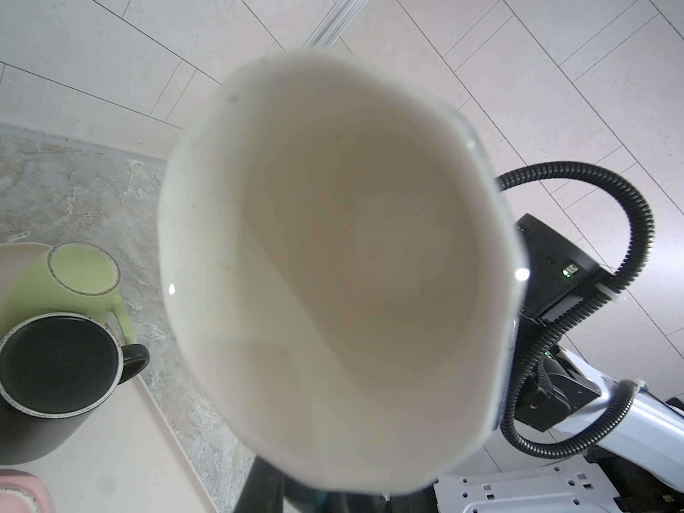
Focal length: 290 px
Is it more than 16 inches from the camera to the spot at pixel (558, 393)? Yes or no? No.
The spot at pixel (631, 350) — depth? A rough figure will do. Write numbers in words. Twenty-six inches.
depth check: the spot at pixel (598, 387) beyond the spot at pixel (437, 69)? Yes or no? No.
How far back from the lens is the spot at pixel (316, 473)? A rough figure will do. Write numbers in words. Three inches.
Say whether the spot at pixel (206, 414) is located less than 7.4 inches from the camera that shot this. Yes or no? No.
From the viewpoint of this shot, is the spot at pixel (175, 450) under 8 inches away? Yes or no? No.
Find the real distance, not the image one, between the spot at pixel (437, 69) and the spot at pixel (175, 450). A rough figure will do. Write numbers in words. Thirty-one inches.
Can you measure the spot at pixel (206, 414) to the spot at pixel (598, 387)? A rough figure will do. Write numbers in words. Seventeen inches.
